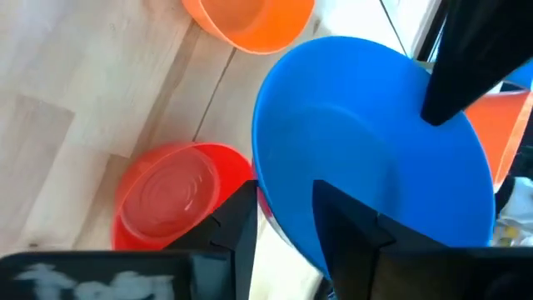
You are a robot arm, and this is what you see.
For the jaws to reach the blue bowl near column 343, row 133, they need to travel 36 millimeters right, 8 millimeters up and 57 millimeters forward.
